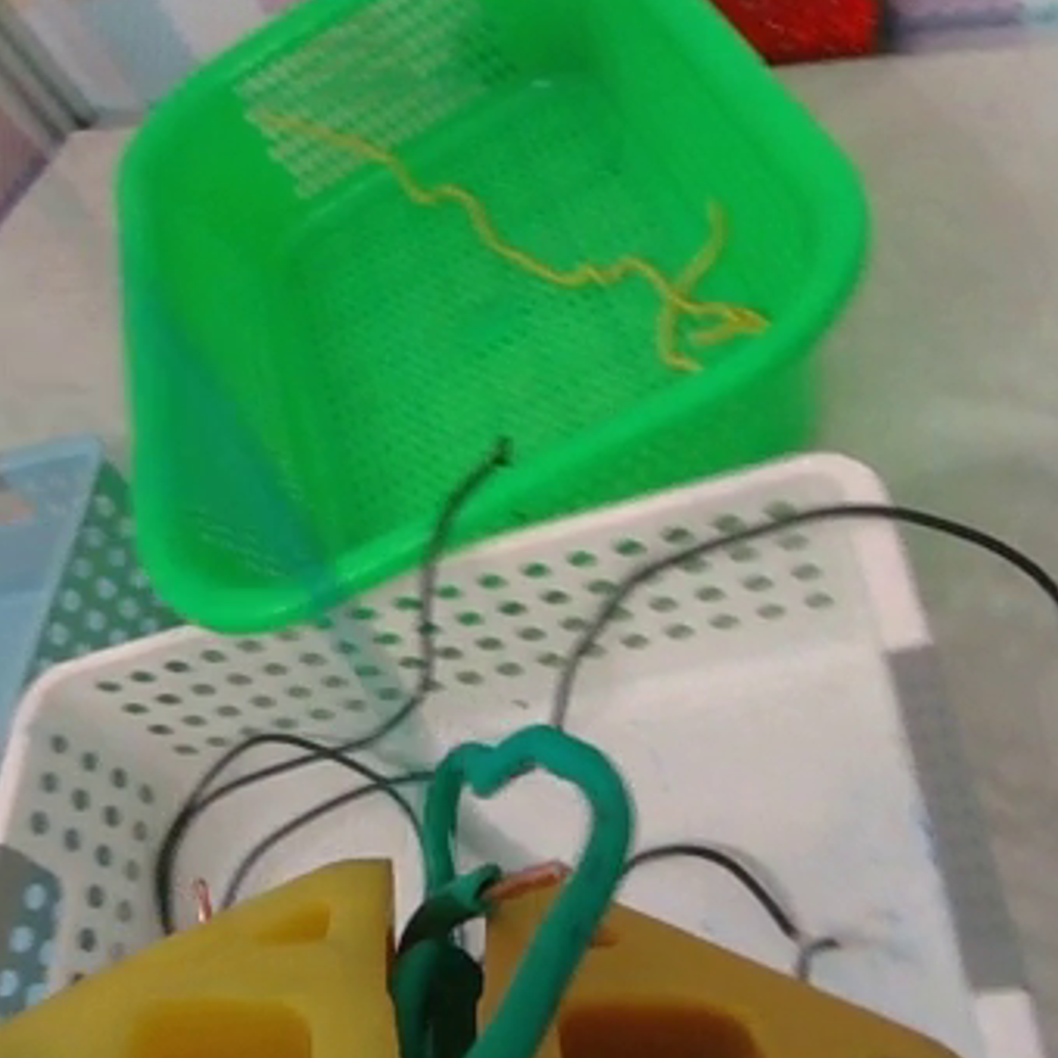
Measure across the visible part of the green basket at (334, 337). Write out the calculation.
Real size ~ 27.5 cm
Edges: (129, 349), (808, 114)
Size in the image = sqrt((808 - 129)**2 + (349 - 114)**2) = 719 px
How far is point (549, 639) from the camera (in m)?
0.400
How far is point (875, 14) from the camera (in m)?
0.549
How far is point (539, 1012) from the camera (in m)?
0.064
